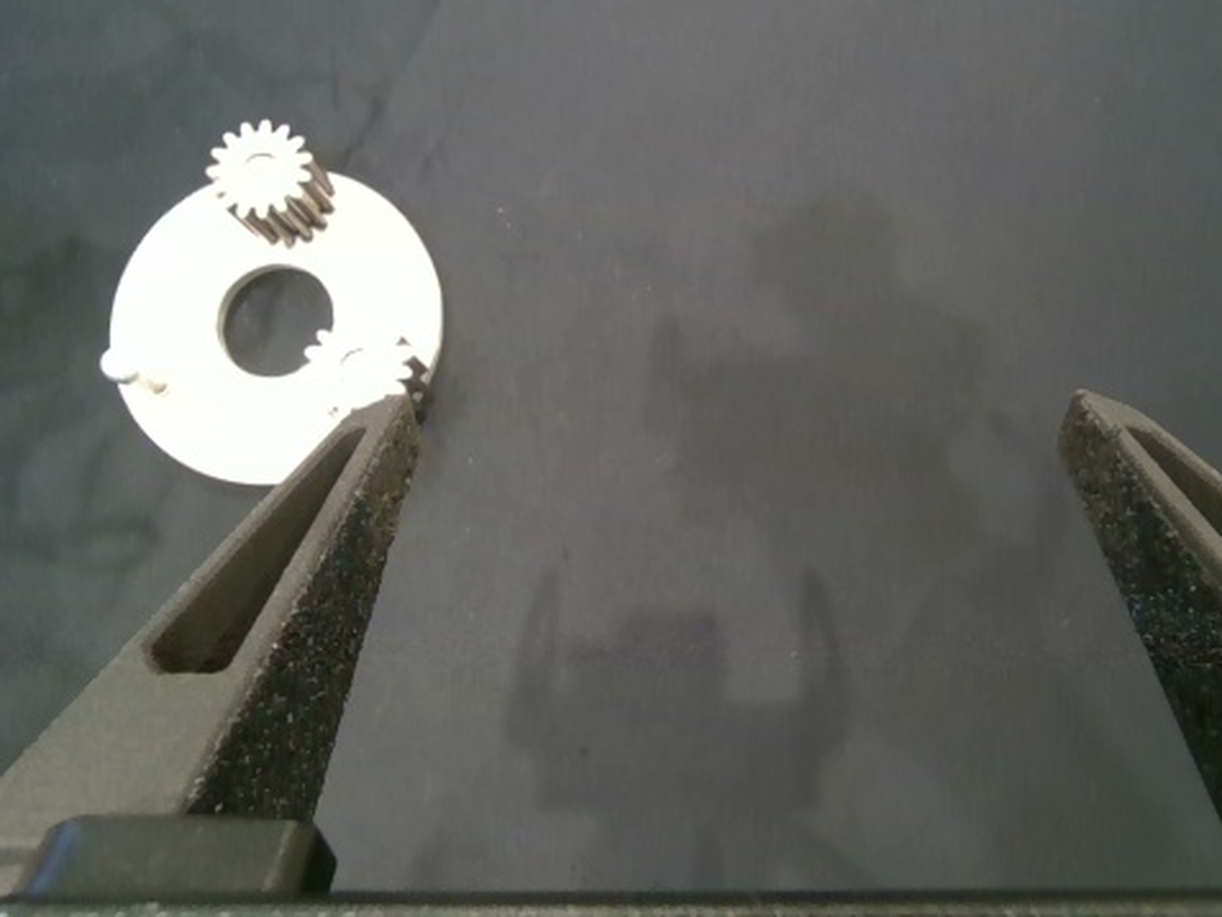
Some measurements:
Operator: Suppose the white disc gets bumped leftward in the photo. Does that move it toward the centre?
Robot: No
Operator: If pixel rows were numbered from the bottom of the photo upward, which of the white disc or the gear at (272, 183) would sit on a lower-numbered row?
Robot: The white disc
